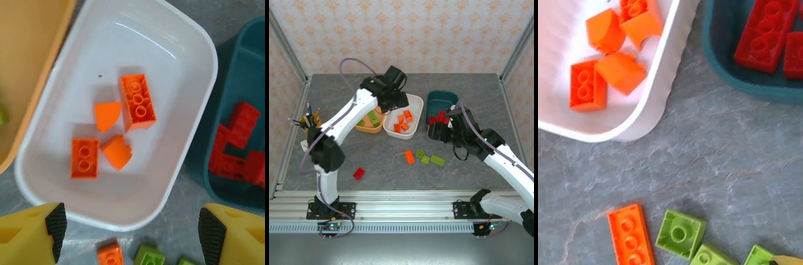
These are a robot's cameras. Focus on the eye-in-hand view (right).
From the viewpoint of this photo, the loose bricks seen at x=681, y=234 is 0.295 m away.
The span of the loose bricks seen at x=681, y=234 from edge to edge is 0.034 m.
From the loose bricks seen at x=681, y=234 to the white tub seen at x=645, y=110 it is 0.107 m.
